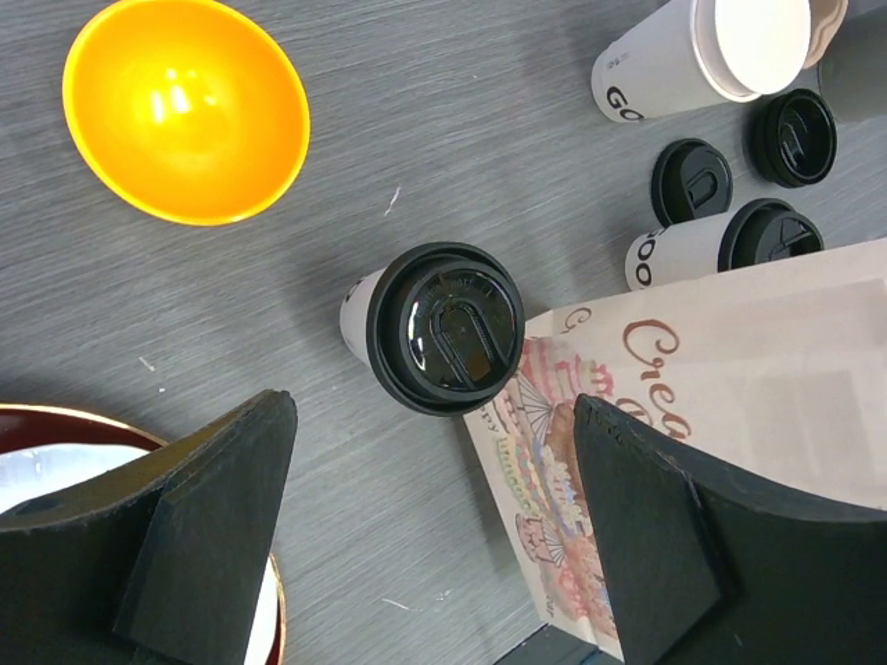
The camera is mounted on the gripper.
The gap from the gripper tips to the black lid located at (690, 187) is around 42.0 cm.
The lateral correction needed for the unlidded white cup located at (697, 54) is to the right.
The depth at the unlidded white cup located at (697, 54) is 33.8 cm.
